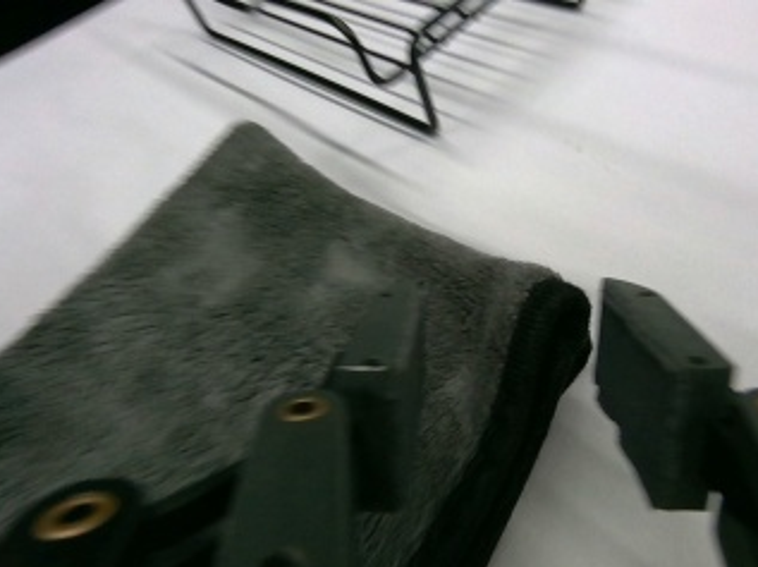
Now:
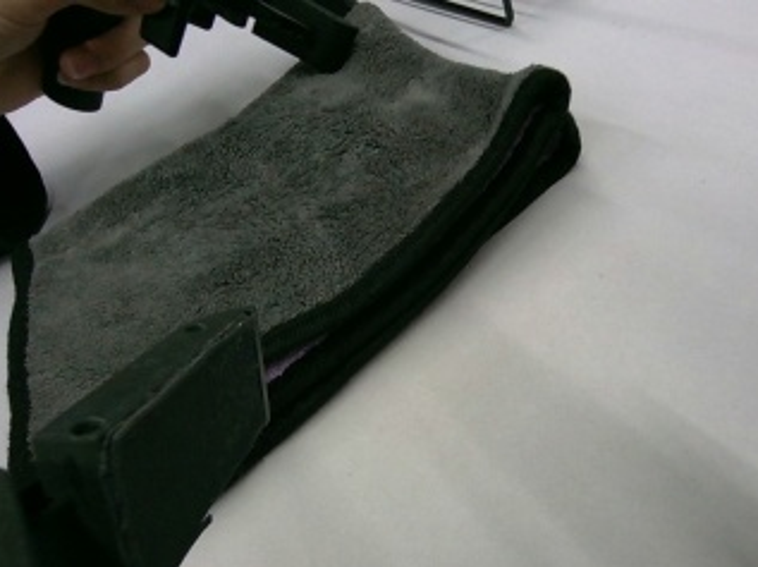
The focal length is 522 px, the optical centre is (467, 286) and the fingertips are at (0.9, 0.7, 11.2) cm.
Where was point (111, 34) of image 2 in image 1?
out of view
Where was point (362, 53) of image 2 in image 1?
[252, 205]
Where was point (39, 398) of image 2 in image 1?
out of view
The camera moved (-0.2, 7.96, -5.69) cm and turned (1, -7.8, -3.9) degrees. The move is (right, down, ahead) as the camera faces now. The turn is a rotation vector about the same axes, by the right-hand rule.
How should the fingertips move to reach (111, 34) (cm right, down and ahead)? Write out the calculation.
Same point in image 1: out of view, so can't triangulate
Depth ≈ 23.2 cm
Right of the camera ≈ -16.0 cm
Down from the camera ≈ -11.3 cm
Offset = (right, down, depth) - fingertips = (-16.0, -11.3, 23.2) - (0.9, 0.7, 11.2) = (-16.9, -12.0, 12.0) cm
Is that point where the fingertips would close? no
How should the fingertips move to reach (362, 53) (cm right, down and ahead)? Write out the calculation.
Same point in image 1: (252, 205)
Lens distortion: small
Without the rotation = (252, 205) rotated by (-1, 7.8, 3.9) degrees = (337, 206)
Shift in y = 206 - 53 = 153 px
Pixels from centre = 206 - 286 = -80 px
Depth = (focal length · move down - pixels from centre · move ahead) / shift = (522 · 7.96 - (-80) · (-5.69)) / 153 = (4155.12 - 455.2) / 153 = 3699.92 / 153 = 24.2 cm
Right of the camera = (x - centre x) · depth / focal length = (362 - 467) · 24.2 / 522 = -4.9 cm
Down from the camera = (y - centre y) · depth / focal length = (53 - 286) · 24.2 / 522 = -10.8 cm
Offset = (right, down, depth) - fingertips = (-4.9, -10.8, 24.2) - (0.9, 0.7, 11.2) = (-5.8, -11.5, 13.0) cm
Is that point where the fingertips would close? no
